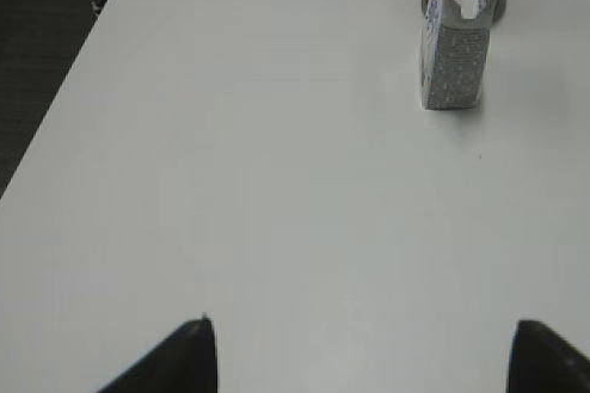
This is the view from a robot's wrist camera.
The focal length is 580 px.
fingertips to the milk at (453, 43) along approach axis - 11.2 in
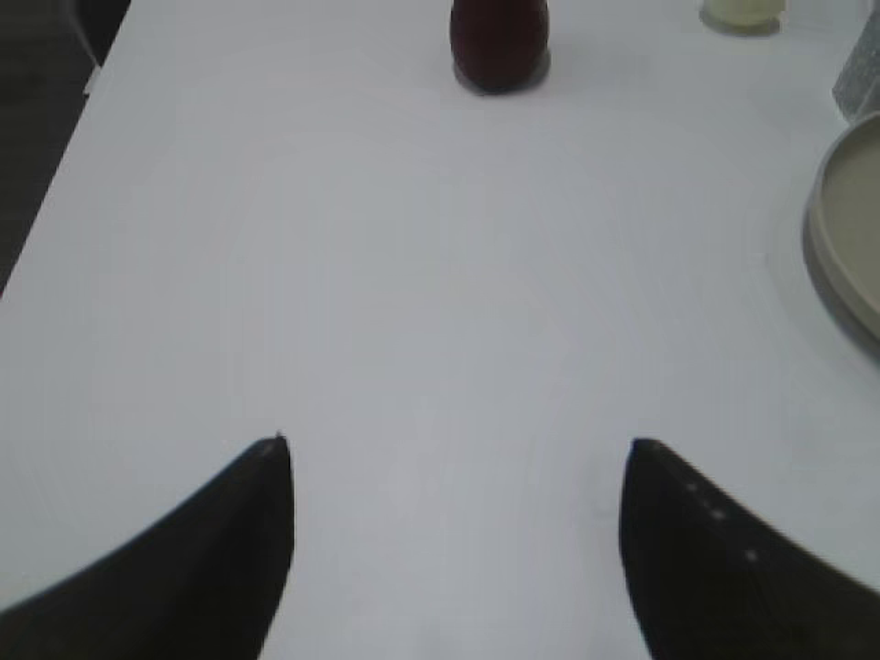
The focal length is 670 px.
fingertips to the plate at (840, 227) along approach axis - 11.5 in
